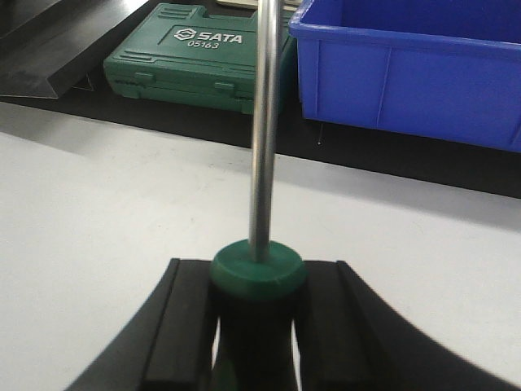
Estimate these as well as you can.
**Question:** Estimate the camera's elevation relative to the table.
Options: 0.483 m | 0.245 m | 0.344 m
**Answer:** 0.483 m

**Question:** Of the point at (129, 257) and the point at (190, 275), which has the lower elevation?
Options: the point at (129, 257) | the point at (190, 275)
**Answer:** the point at (129, 257)

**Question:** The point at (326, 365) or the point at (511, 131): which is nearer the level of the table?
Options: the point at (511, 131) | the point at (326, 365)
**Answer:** the point at (511, 131)

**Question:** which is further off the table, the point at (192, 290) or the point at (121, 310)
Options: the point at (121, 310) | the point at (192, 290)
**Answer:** the point at (192, 290)

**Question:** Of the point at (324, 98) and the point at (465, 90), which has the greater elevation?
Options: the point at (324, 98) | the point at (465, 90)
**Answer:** the point at (465, 90)

